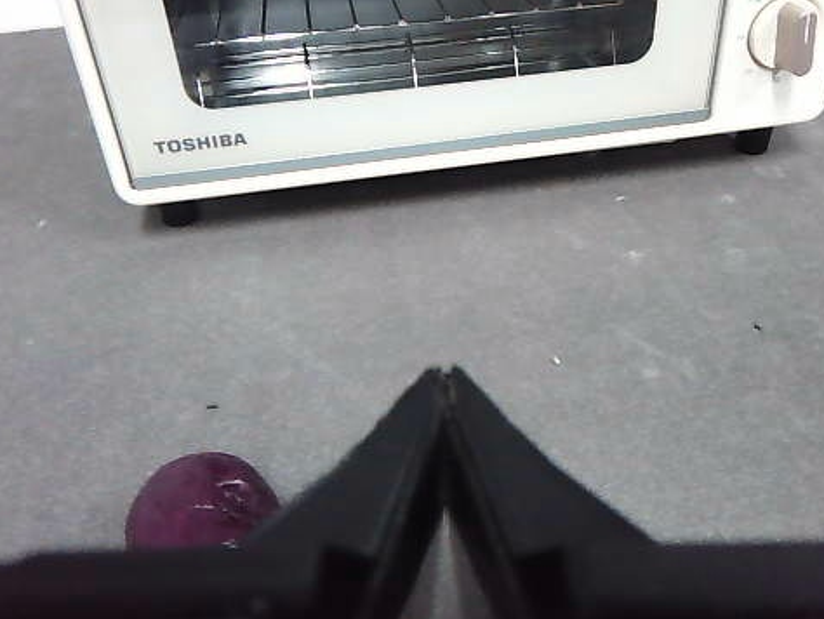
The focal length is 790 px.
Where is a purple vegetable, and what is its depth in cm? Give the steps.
Pixel: (207, 498)
Edges: (133, 501), (276, 498)
Apparent span = √((276 - 133)² + (501 - 498)²) = 143 px
True span ≈ 3.9 cm
Distance from the camera = focal length · true span / apparent span = 790 · 3.9 / 143 = 21.5 cm
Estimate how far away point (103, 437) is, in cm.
29.1
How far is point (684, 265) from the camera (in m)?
0.360
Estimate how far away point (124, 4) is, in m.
0.332
